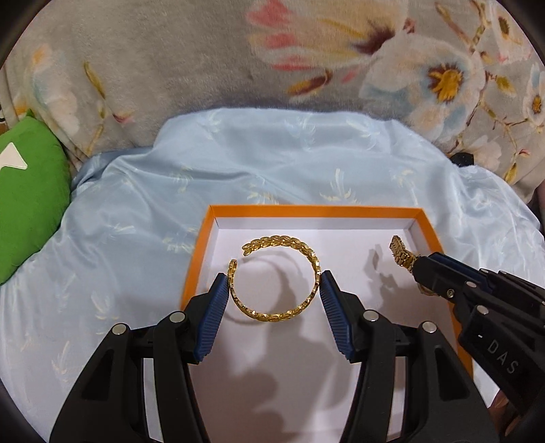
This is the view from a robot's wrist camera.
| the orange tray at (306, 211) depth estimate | 18 cm. |
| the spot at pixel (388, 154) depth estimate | 22 cm. |
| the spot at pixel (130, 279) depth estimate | 16 cm. |
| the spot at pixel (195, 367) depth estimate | 11 cm. |
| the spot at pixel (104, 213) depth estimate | 20 cm. |
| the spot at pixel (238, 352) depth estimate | 12 cm. |
